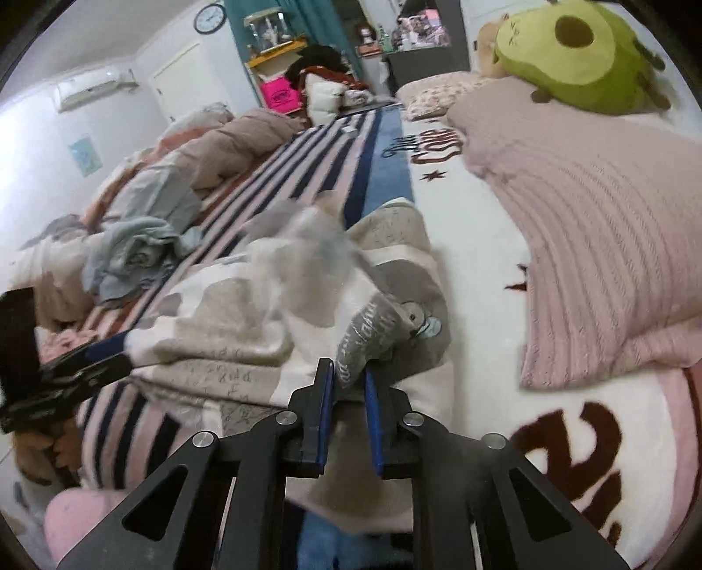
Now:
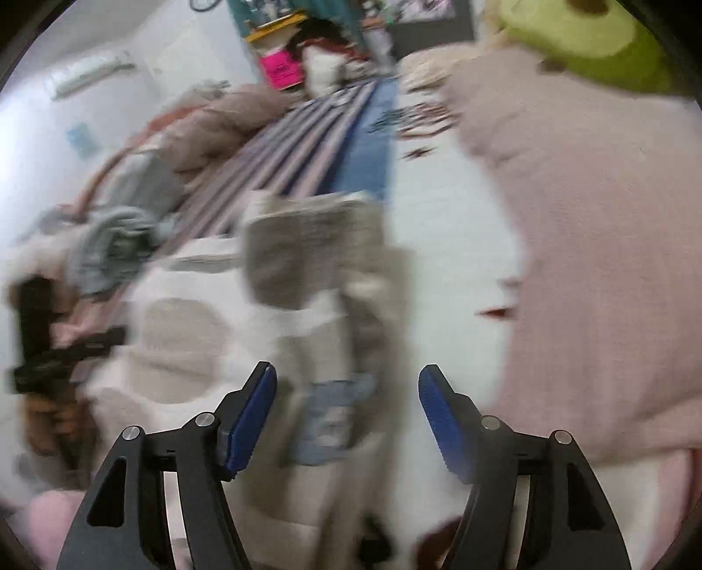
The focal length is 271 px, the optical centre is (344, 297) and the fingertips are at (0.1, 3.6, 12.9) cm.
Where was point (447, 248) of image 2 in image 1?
[471, 247]
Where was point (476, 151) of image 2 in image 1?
[484, 172]
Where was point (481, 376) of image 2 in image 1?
[515, 329]
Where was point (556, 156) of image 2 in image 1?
[550, 174]
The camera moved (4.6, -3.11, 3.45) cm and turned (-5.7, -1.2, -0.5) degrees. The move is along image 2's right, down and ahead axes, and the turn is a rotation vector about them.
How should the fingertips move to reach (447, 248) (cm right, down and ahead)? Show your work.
Match in image 1: (471, 247)
Lens distortion: too large to triangulate
Depth by eye ≈ 17.5 cm
Right of the camera ≈ 7.1 cm
Down from the camera ≈ -3.4 cm
From the fingertips = (right, down, depth) − fingertips = (7.1, -3.4, 17.5) − (0.1, 3.6, 12.9) = (7.0, -7.0, 4.6) cm
Is that point where the fingertips would close? no
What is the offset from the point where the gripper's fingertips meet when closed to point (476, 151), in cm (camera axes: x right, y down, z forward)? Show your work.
Match in image 1: (484, 172)
Lens distortion: too large to triangulate
Depth by eye ≈ 23.2 cm
Right of the camera ≈ 14.0 cm
Down from the camera ≈ -15.6 cm
From the fingertips = (right, down, depth) − fingertips = (14.0, -15.6, 23.2) − (0.1, 3.6, 12.9) = (13.9, -19.2, 10.3) cm
Is that point where the fingertips would close? no
